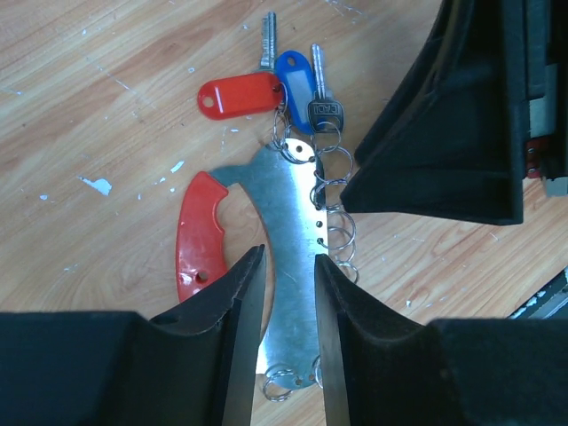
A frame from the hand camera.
Query: The arm must reach the red curved handle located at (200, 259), starting from the blue-tagged key located at (295, 73); which direction across the image is that, right or left?
Result: Left.
Query: To nest the red curved handle onto the blue-tagged key located at (295, 73), which horizontal direction must the red curved handle move as the camera sees it: left or right?
Result: Right.
